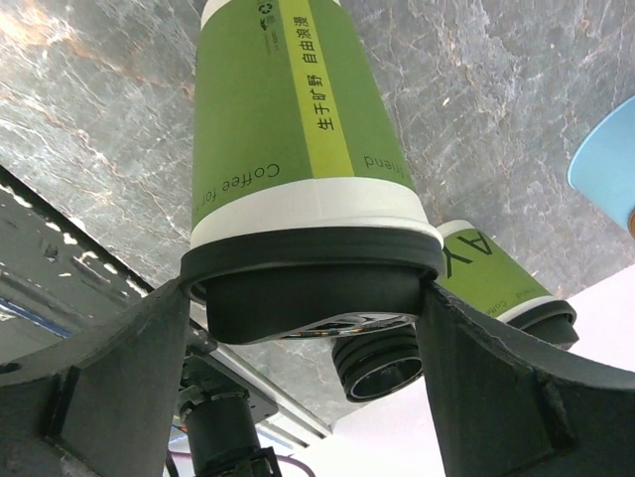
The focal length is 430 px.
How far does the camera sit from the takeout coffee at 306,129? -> 13.3 cm
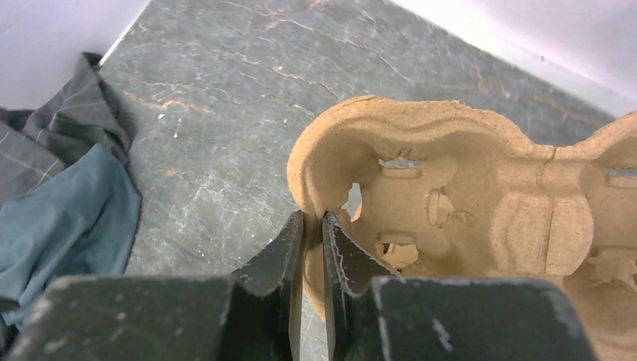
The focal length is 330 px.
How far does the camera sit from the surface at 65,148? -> 47.8 cm
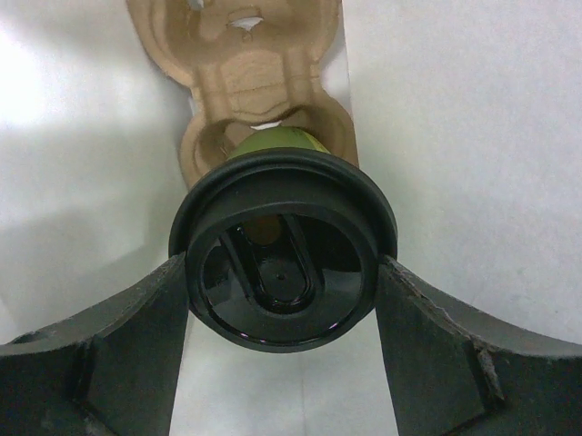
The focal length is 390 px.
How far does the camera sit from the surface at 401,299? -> 11.2 cm
